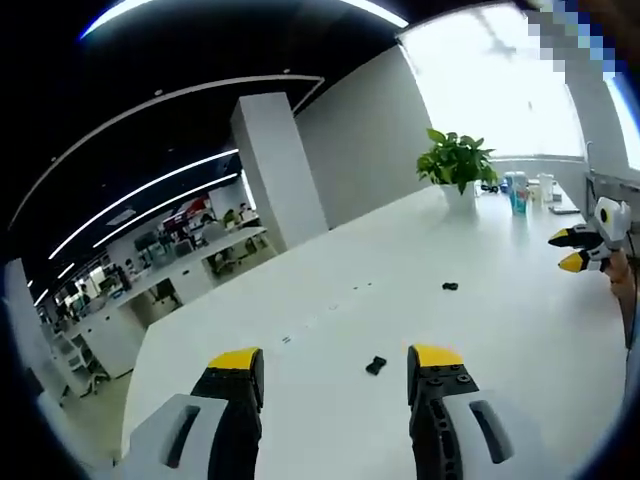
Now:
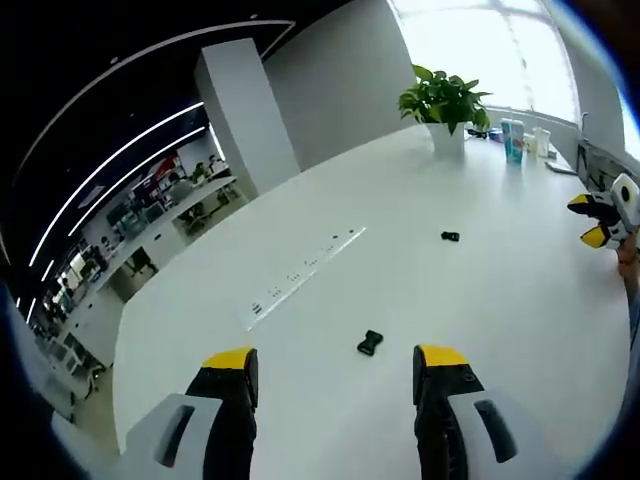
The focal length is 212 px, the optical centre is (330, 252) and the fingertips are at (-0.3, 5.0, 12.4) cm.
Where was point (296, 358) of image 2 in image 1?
[311, 377]
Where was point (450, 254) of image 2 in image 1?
[451, 300]
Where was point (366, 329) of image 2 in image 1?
[373, 356]
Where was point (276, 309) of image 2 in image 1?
[296, 341]
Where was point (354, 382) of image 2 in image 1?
[359, 396]
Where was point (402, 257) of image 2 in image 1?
[408, 303]
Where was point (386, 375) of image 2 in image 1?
[387, 390]
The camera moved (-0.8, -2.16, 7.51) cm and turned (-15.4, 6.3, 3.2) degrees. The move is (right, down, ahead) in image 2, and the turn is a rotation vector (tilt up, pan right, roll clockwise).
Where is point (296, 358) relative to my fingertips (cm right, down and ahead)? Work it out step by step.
Same point in image 1: (311, 377)
Lens distortion: too large to triangulate
Depth ~ 23.8 cm
Right of the camera ~ -4.3 cm
Down from the camera ~ 13.2 cm
Offset = (right, down, depth) - fingertips = (-4.3, 13.2, 23.8) - (-0.3, 5.0, 12.4) = (-4.0, 8.2, 11.4) cm
Between the fingers? no
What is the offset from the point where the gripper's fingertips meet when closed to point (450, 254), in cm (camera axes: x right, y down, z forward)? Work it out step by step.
Same point in image 1: (451, 300)
Lens distortion: too large to triangulate
Depth ~ 29.4 cm
Right of the camera ~ 18.7 cm
Down from the camera ~ 0.4 cm
Offset = (right, down, depth) - fingertips = (18.7, 0.4, 29.4) - (-0.3, 5.0, 12.4) = (19.0, -4.6, 17.0) cm
Between the fingers? no
